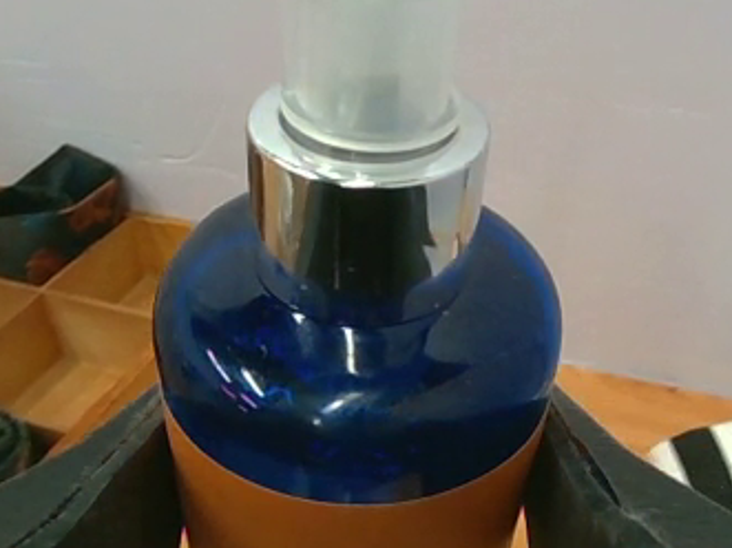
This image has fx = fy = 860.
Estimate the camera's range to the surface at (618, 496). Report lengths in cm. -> about 9.1cm
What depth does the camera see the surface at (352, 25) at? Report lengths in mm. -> about 85mm
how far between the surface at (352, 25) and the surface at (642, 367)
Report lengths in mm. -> about 407mm
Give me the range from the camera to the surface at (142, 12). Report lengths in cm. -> about 45.5cm
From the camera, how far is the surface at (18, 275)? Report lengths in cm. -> about 47.9cm
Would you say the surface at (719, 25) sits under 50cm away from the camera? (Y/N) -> Y
